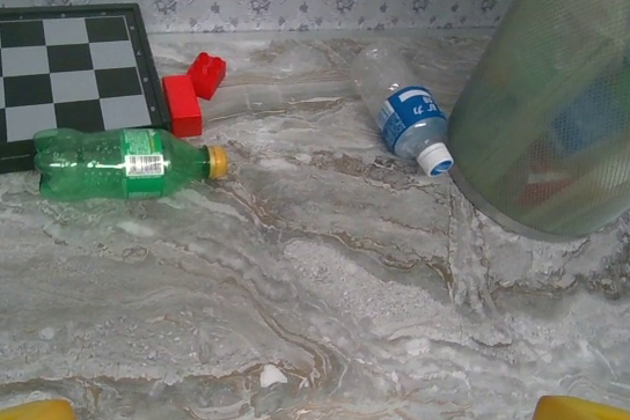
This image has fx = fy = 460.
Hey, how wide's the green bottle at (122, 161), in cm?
5.9
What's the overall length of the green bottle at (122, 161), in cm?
15.8
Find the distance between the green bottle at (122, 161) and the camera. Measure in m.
0.377
